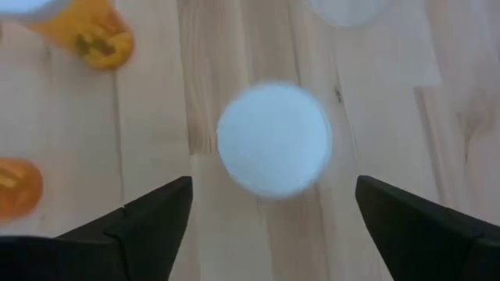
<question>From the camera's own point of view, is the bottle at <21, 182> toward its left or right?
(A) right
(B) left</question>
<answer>B</answer>
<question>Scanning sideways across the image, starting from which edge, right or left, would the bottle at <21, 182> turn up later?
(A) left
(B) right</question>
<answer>B</answer>
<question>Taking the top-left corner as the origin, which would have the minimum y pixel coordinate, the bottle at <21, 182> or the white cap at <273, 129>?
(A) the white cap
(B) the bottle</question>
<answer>A</answer>
